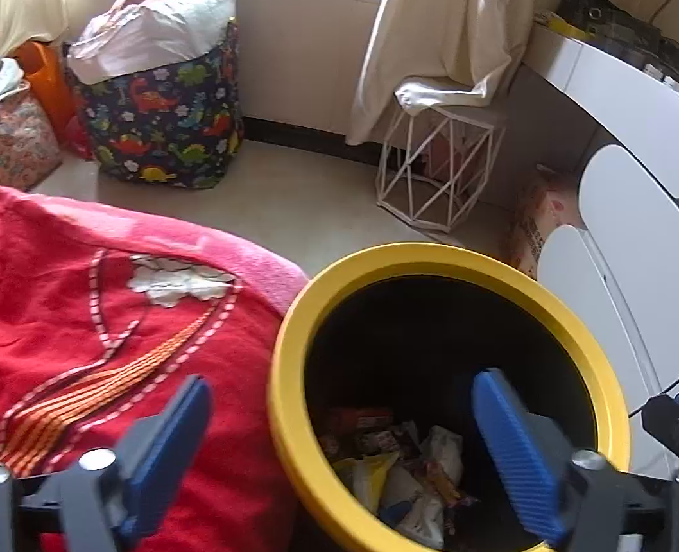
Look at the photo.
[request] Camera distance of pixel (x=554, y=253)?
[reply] 29.4 in.
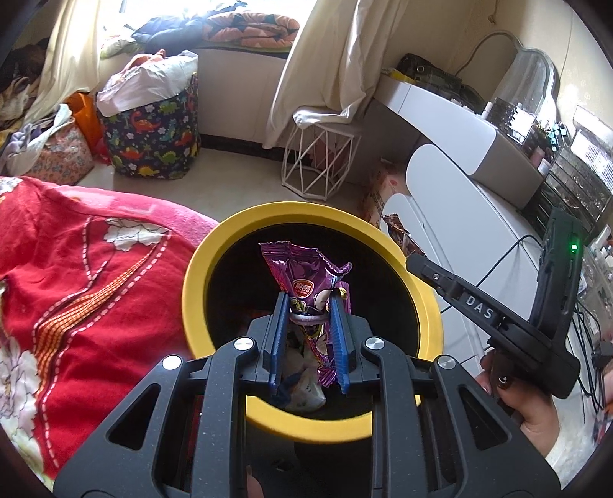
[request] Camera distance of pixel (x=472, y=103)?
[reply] 32.8 in.
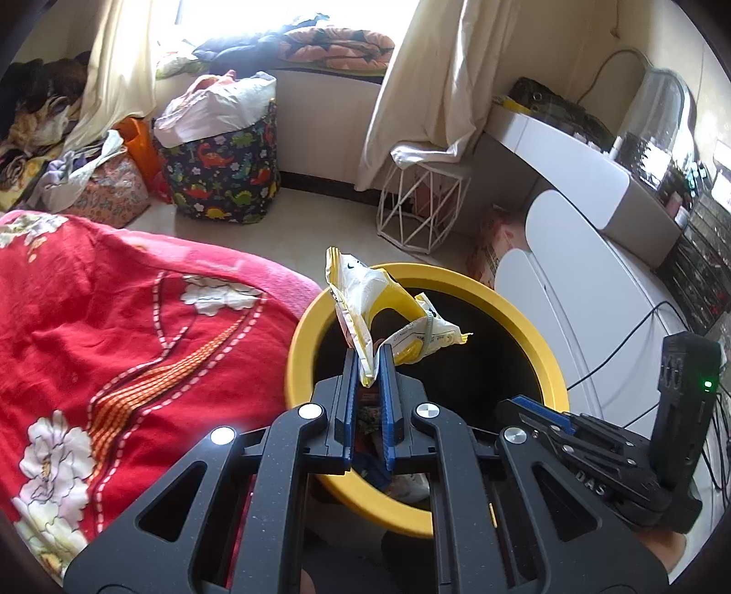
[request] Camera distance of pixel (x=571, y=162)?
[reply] 18.9 in.
